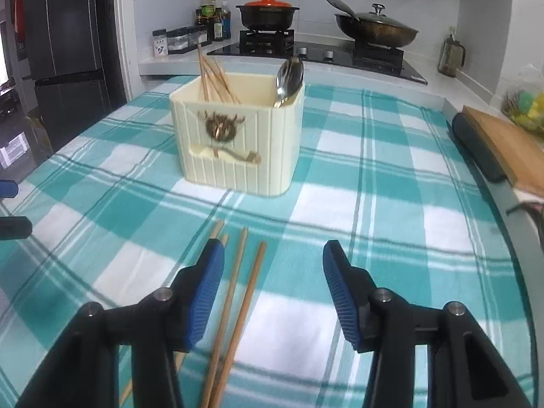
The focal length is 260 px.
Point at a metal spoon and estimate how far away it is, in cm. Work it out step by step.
Pixel: (289, 81)
Edge pixels: (275, 81), (302, 82)
Size in the image = sqrt((302 - 275)^2 + (82 - 81)^2) = 27 px
Physical size ≈ 3.7 cm
Distance = focal length * physical size / size in the image = 260 * 3.7 / 27 = 35.6 cm
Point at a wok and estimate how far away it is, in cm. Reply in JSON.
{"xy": [375, 29], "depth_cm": 67.6}
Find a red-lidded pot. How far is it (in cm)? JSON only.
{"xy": [267, 12], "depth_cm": 78.6}
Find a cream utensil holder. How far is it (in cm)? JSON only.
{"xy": [238, 134], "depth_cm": 28.4}
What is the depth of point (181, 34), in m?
0.830
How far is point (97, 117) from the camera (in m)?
0.912
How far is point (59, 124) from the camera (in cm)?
105.1
